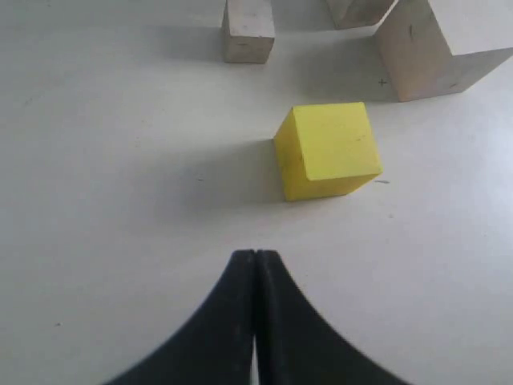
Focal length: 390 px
To reach the yellow cube @ (326, 148) starting at the small wood cube @ (438, 44), which would be the wrong way to move in the image, left or right?
right

Dragging the mouse pointer from the yellow cube @ (326, 148) to the small wood cube @ (438, 44) in this image, which way would it move, left or right?
right

